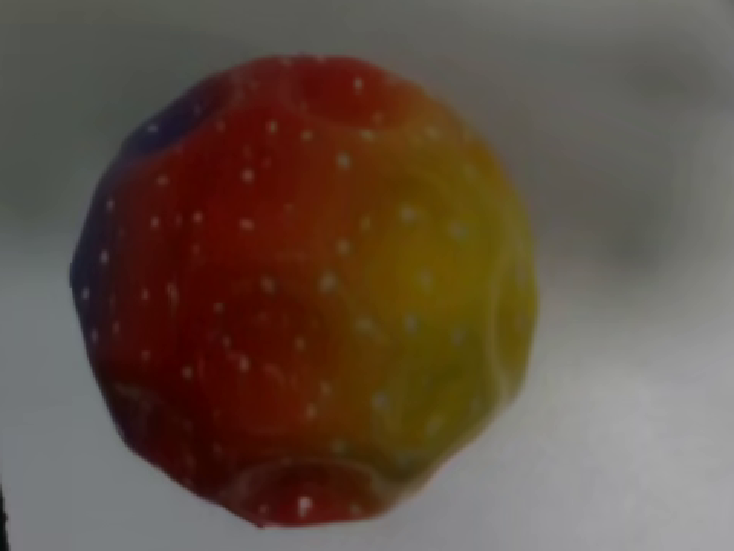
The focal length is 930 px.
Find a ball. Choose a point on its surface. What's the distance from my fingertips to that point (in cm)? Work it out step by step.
Where the fingertips would meet: pixel (388, 496), depth ≈ 12.0 cm
Ball: pixel (303, 286), depth ≈ 10.5 cm
Ahead = object depth − fingertip depth = 10.5 − 12.0 = -1.5 cm
Right of the fingertips ≈ -1.0 cm
Down from the fingertips ≈ -2.7 cm
Total distance = √(ahead² + right² + down²) = √((-1.5)² + (-1.0)² + (-2.7)²) = 3.2 cm
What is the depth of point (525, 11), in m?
0.152
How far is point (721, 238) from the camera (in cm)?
15.6
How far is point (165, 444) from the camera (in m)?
0.114
